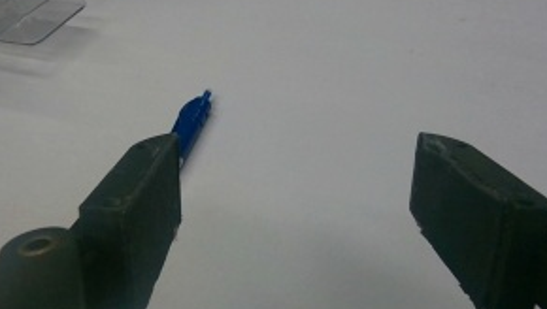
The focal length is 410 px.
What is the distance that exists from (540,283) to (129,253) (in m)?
0.069

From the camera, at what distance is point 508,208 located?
0.069 m

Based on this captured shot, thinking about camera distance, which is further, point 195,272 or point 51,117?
point 51,117

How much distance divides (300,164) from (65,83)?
0.578ft

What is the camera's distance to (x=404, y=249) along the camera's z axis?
0.177 meters

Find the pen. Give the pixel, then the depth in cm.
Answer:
(193, 123), 22.7 cm

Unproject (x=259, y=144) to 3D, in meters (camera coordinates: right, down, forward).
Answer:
(-0.008, -0.006, 0.222)

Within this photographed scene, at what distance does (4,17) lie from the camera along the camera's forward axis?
260mm

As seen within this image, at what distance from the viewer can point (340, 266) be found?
17.5cm

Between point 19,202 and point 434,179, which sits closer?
point 434,179

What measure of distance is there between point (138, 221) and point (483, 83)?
225mm

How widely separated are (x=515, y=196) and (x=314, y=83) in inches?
7.35

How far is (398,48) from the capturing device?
0.264 m

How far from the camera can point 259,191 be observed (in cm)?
20.3

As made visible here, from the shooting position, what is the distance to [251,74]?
0.261m

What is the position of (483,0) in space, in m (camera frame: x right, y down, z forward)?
(0.150, -0.110, 0.290)

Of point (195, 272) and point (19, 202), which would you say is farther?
point (19, 202)

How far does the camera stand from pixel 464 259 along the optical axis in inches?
3.19
